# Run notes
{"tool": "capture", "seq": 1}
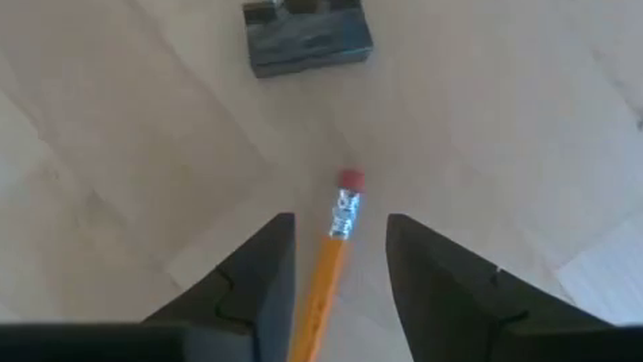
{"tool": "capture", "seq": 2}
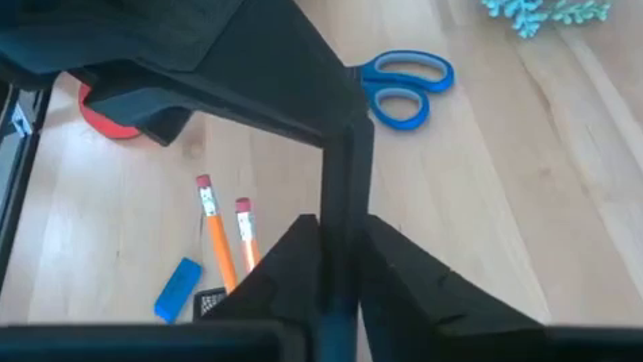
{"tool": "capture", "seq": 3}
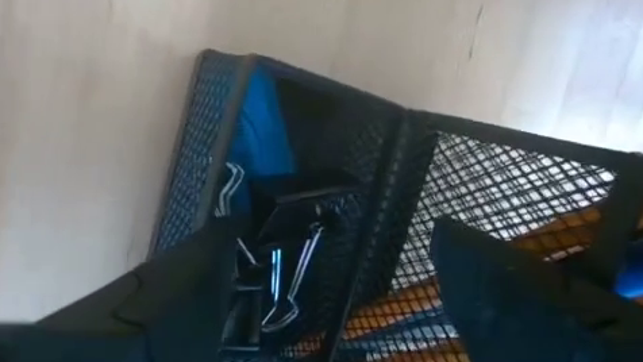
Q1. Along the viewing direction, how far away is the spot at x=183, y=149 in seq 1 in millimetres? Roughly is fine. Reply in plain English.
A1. The picture puts the spot at x=183, y=149 in seq 1 at a depth of 134 millimetres.

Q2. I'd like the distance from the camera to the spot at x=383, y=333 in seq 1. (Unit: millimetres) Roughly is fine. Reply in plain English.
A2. Seen from the camera, the spot at x=383, y=333 in seq 1 lies at a depth of 148 millimetres.

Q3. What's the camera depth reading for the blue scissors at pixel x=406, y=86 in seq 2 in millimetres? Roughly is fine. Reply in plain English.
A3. The distance between the lens and the blue scissors at pixel x=406, y=86 in seq 2 is 364 millimetres.

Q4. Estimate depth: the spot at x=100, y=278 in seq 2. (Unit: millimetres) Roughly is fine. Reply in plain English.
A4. Looking through the camera, the spot at x=100, y=278 in seq 2 is about 387 millimetres away.

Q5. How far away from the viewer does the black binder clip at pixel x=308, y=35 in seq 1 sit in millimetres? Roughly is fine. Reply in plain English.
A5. Looking through the camera, the black binder clip at pixel x=308, y=35 in seq 1 is about 123 millimetres away.

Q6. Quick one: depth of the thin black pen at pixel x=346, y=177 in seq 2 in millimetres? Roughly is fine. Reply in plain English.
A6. The camera is separated from the thin black pen at pixel x=346, y=177 in seq 2 by 103 millimetres.

